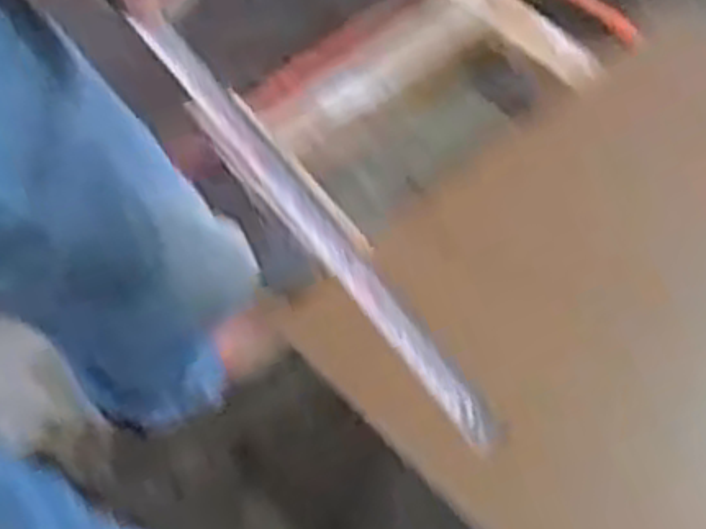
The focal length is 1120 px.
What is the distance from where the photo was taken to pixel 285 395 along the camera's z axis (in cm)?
126.9

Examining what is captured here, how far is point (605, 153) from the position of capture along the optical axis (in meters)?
1.307

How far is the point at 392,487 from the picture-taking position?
118.8 centimetres

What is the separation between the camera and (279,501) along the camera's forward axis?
1200 millimetres

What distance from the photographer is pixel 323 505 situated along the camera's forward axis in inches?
46.92

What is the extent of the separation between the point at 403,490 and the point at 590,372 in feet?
0.766

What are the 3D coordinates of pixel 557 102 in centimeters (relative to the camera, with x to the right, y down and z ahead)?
(24.5, -19.5, 132.8)

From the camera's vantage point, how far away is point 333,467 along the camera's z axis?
47.83 inches

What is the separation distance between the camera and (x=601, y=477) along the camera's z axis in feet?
3.719

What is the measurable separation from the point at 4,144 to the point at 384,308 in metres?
0.211

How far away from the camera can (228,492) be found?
1209 mm

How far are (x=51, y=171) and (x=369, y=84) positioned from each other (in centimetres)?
74.1

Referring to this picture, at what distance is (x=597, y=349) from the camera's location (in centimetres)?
120.0

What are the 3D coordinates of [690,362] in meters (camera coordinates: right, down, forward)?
(0.364, 0.107, 1.178)

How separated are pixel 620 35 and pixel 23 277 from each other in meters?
0.945

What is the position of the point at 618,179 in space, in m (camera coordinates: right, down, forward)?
(0.312, -0.101, 1.294)

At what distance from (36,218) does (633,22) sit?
964 mm
